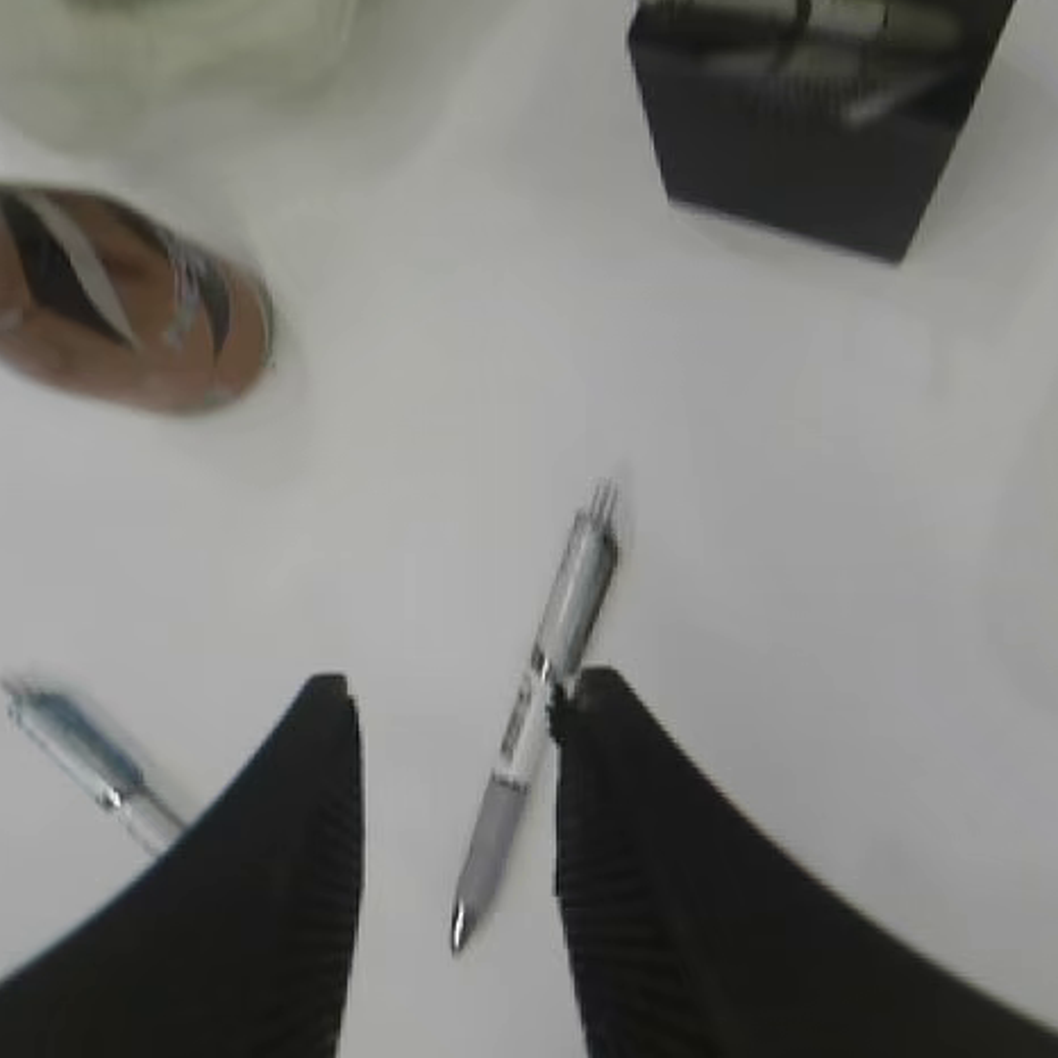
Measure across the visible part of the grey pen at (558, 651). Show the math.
True size ≈ 14.5 cm
Edges: (457, 953), (614, 488)
Apparent size = √((614 − 457)² + (953 − 488)²) = 491 px
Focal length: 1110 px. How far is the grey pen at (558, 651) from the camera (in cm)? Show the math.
Distance from the camera = focal length × true size ÷ apparent size = 1110 × 14.5 ÷ 491 = 32.8 cm
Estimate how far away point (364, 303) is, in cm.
36.2
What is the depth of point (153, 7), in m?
0.392
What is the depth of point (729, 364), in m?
0.330
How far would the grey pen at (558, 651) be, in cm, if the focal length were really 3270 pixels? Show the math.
Distance from the camera = focal length × true size ÷ apparent size = 3270 × 14.5 ÷ 491 = 96.6 cm
